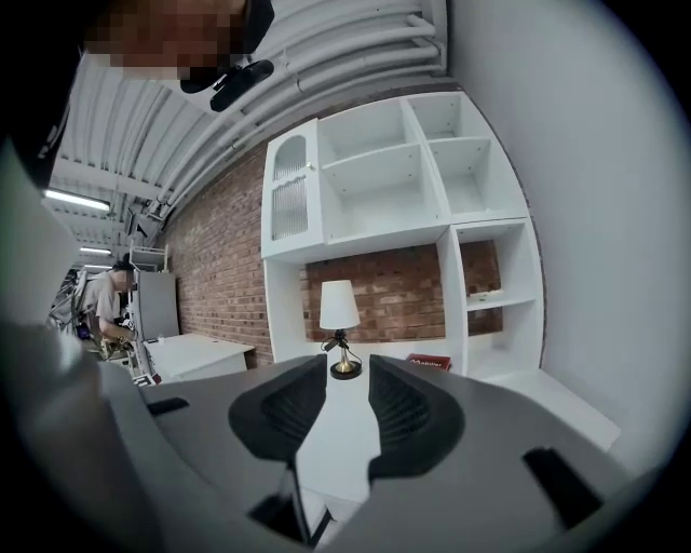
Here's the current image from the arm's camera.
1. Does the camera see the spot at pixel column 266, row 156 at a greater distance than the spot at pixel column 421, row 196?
yep
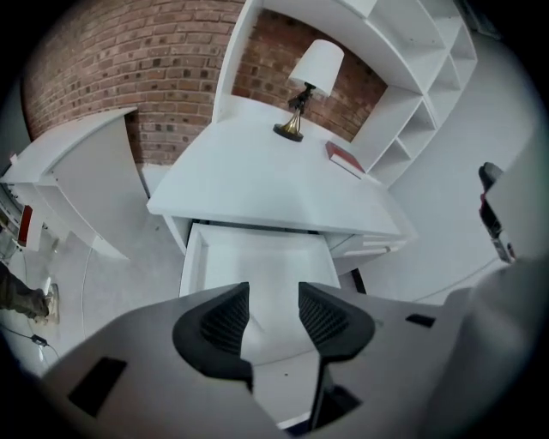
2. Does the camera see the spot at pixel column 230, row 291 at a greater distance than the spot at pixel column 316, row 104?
nope
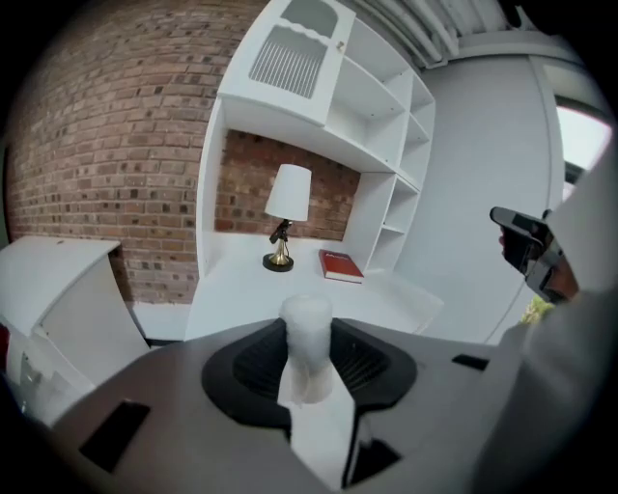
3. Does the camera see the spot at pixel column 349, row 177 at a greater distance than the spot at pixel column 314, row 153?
yep
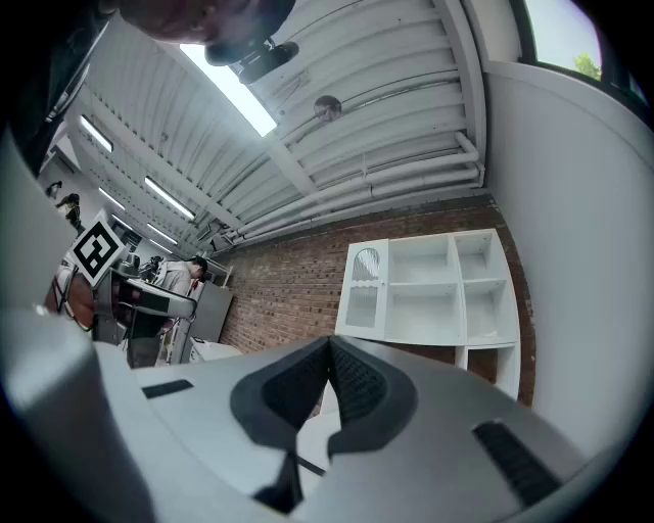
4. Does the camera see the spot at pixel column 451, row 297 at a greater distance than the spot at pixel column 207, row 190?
nope
